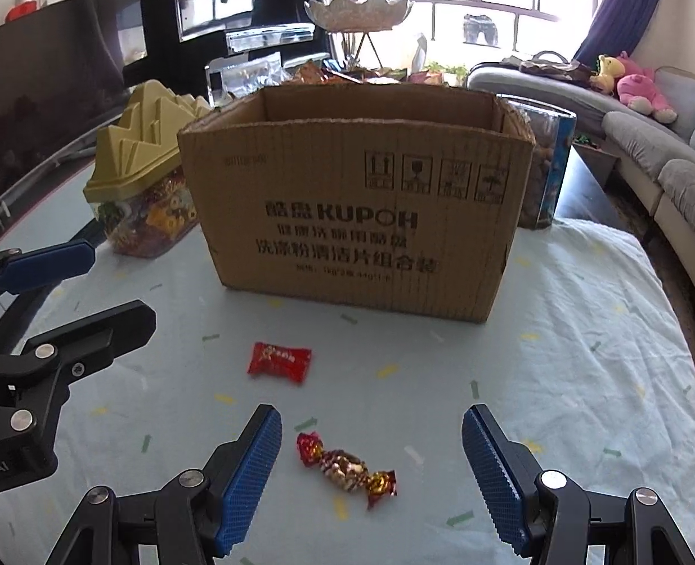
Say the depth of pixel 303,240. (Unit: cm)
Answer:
Approx. 24.3 cm
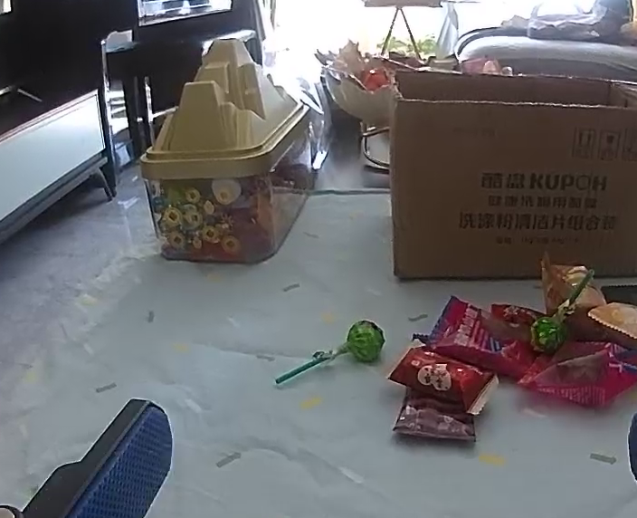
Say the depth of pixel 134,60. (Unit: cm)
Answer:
Approx. 215.9 cm
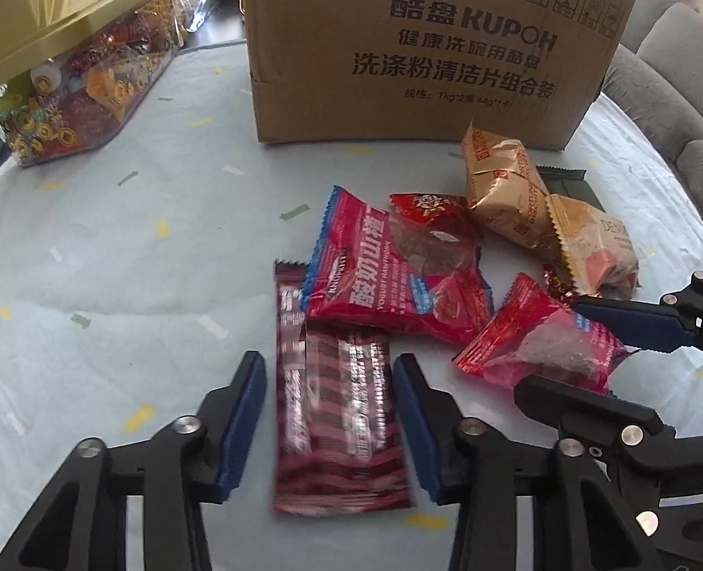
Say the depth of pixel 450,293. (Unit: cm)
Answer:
Approx. 12.9 cm
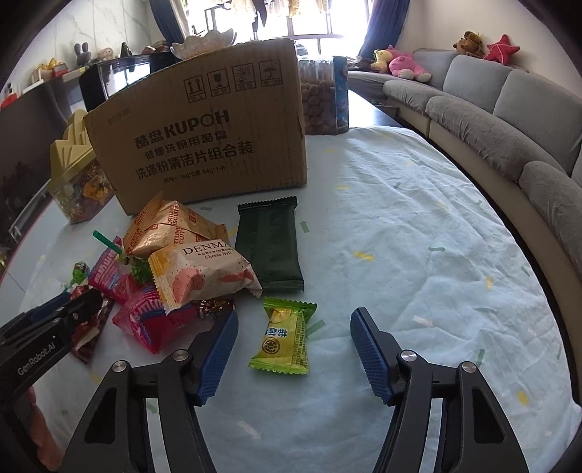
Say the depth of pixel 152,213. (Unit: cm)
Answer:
Approx. 14.2 cm
